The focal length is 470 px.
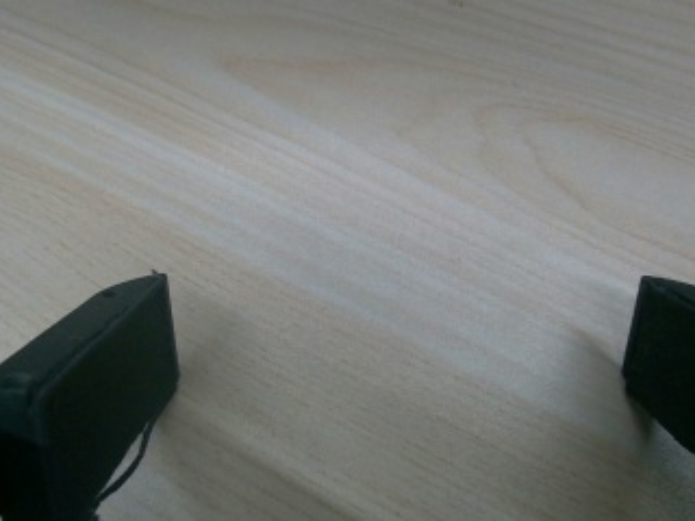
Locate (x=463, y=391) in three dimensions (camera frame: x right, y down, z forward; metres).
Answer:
(0.024, 0.027, 0.096)

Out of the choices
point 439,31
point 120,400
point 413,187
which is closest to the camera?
point 120,400

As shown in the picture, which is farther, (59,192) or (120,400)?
(59,192)

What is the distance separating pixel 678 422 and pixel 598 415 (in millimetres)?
21

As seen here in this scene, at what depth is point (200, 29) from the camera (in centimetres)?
14.8

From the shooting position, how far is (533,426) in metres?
0.092

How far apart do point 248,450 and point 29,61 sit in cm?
13.4

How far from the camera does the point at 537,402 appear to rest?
9.4cm

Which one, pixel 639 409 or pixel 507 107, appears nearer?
pixel 639 409

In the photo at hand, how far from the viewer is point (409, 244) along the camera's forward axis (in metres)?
0.111

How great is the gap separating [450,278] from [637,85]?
8.5cm

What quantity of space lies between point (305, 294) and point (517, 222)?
0.054m

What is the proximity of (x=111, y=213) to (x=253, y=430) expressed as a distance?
0.212 feet

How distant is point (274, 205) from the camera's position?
0.385 feet

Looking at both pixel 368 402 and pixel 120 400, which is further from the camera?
pixel 368 402

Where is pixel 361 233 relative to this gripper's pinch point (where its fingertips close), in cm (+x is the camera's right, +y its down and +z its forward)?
(-0.7, -1.3, 0.1)

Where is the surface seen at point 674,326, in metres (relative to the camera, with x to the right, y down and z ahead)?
(0.051, 0.010, 0.072)

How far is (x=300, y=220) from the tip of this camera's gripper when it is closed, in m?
0.027

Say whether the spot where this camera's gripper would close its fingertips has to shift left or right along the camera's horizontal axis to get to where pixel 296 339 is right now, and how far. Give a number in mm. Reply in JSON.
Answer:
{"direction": "left", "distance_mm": 22}

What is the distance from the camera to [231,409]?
0.095m

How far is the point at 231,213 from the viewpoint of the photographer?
0.116 metres

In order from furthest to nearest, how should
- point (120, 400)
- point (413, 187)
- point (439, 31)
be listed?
1. point (439, 31)
2. point (413, 187)
3. point (120, 400)

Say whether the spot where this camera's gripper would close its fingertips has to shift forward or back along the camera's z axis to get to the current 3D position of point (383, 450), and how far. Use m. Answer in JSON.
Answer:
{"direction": "back", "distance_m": 0.021}

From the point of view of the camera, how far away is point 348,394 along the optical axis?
0.096 metres

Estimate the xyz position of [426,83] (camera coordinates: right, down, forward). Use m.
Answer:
(0.023, -0.051, 0.135)

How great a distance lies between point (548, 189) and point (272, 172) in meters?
0.070

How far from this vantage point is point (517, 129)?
127mm
